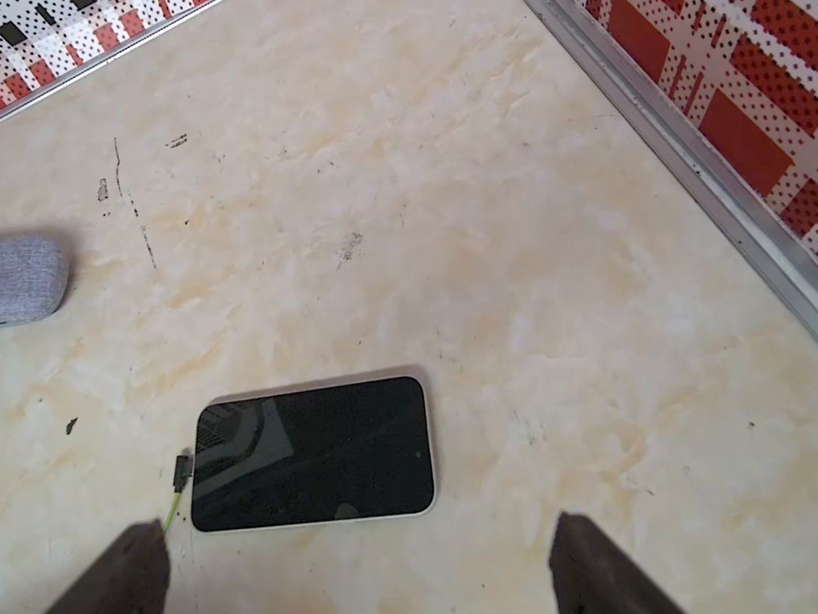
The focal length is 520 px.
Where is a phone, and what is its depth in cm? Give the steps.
Location: (308, 454)
Edges: (194, 462), (430, 441)
Apparent size = sqrt((430 - 194)**2 + (462 - 441)**2) = 237 px
True size ~ 14.5 cm
Distance = focal length * true size / apparent size = 520 * 14.5 / 237 = 31.8 cm
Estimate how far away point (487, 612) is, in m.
0.26
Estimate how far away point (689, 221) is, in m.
0.31
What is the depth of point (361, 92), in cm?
42.2
